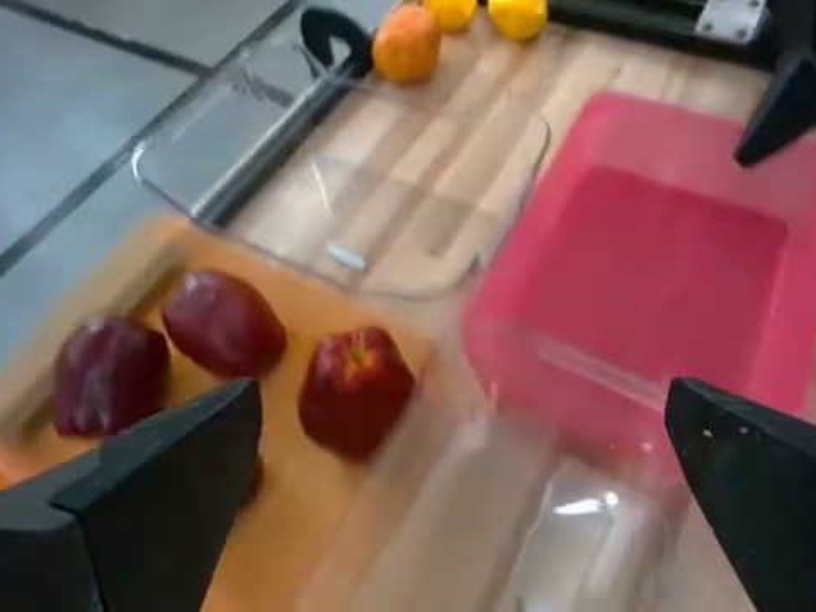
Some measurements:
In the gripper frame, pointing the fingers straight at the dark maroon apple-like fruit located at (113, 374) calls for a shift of 20.5 cm to the left and 10.1 cm down.
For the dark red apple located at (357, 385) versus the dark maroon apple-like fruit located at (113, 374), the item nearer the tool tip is the dark red apple.
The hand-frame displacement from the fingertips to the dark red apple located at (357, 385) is 4.4 cm to the left, 8.4 cm down and 16.9 cm forward.
